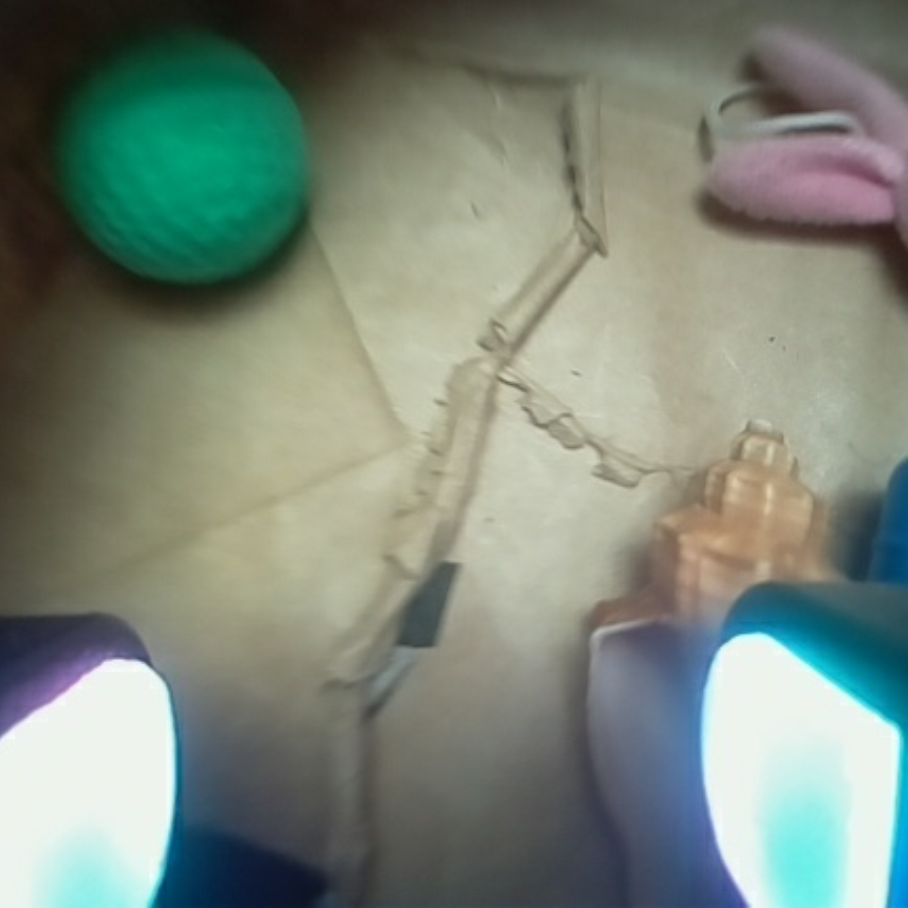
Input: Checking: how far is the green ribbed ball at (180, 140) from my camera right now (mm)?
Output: Around 100 mm.
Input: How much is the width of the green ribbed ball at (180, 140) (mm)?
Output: Around 38 mm.
